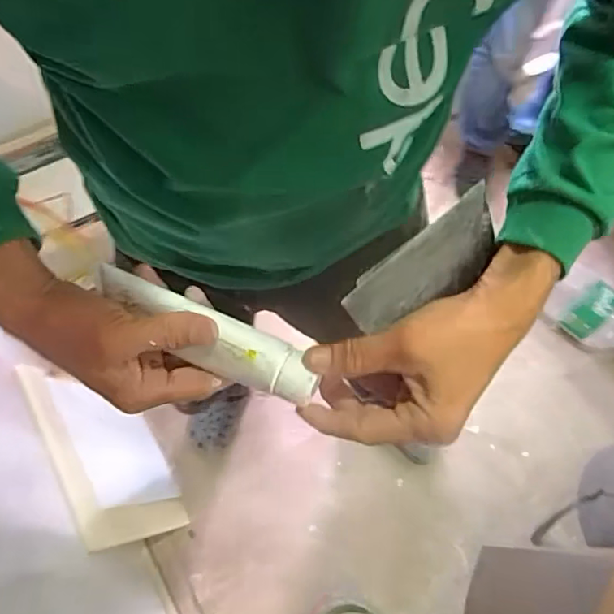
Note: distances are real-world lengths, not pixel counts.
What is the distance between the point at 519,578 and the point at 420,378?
3.824 feet

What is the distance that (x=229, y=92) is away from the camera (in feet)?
0.953

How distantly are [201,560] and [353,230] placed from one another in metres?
0.992

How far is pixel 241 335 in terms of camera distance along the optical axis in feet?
1.083

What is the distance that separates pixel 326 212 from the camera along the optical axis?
0.396 m

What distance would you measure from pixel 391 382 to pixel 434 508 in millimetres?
998

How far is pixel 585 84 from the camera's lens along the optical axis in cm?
33.3

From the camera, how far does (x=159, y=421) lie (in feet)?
4.173

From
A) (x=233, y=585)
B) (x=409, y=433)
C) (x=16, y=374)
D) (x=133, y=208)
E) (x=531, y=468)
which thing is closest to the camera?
(x=409, y=433)

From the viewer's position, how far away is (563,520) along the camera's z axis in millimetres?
1221

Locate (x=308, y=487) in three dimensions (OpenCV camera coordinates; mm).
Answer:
(3, 423, 1269)

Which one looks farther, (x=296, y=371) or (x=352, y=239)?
(x=352, y=239)

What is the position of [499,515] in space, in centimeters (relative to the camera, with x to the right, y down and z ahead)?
(44.9, 48.5, 126.4)

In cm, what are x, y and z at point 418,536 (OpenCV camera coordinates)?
(25.1, 51.7, 122.1)

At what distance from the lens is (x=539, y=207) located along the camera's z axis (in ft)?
1.069

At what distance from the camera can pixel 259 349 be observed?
0.328m

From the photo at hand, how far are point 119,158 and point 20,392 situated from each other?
2.257 feet

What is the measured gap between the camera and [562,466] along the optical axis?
1276mm

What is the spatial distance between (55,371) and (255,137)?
89.9cm

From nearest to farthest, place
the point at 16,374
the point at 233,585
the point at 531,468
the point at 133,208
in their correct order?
1. the point at 133,208
2. the point at 16,374
3. the point at 233,585
4. the point at 531,468

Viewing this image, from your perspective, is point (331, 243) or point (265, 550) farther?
point (265, 550)

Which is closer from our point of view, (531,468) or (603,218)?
(603,218)

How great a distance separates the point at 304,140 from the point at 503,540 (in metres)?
1.193
